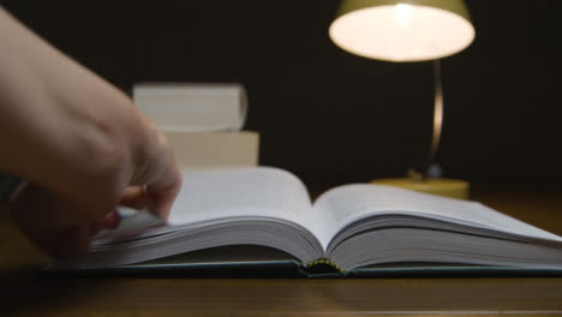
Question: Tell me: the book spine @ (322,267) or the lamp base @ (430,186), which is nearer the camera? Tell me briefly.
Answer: The book spine sits closer.

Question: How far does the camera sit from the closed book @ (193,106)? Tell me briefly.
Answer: Roughly 0.743 metres.

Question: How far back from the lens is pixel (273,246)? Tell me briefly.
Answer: 0.394 metres, roughly.

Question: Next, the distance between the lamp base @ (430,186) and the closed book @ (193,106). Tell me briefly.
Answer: Close to 0.316 metres.

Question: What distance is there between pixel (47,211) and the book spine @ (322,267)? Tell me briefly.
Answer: Roughly 0.184 metres.

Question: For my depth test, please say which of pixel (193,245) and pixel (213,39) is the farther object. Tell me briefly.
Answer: Pixel (213,39) lies farther out.

